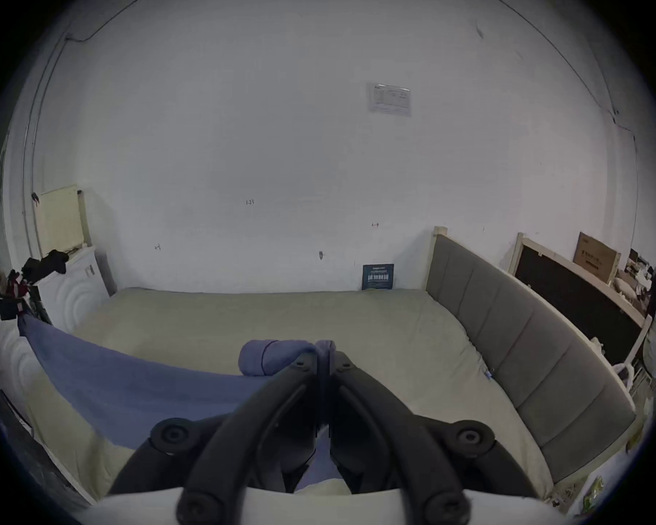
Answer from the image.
depth reading for the point at [174, 272] (cm): 101.4
estimated depth of the point at [463, 155] (cm): 87.2
Distance (the point at [180, 203], the point at [401, 217]) (cm): 116.4
direct distance the point at [463, 155]–the point at [326, 125] (cm): 75.4
true distance the point at [293, 158] to the point at [174, 272] (cm): 94.3
farther of the point at [180, 203] and the point at [475, 400]: point at [180, 203]
closest between the point at [326, 125] and the point at [401, 217]: point at [326, 125]
the point at [293, 158] depth value (cm): 85.5
